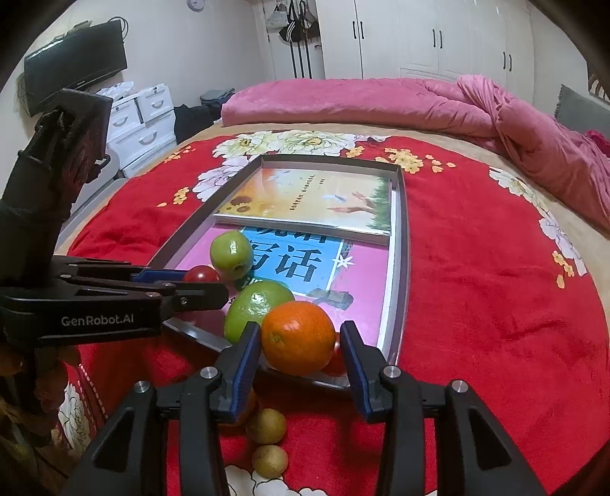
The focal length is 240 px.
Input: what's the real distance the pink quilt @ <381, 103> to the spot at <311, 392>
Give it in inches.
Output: About 27.7 in.
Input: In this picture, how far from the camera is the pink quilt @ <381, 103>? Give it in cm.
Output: About 52.0 cm.
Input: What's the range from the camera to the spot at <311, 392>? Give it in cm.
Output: About 14.0 cm.
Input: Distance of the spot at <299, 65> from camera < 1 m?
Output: No.
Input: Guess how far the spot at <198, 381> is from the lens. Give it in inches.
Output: About 2.7 in.
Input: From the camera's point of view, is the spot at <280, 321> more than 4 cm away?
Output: Yes.
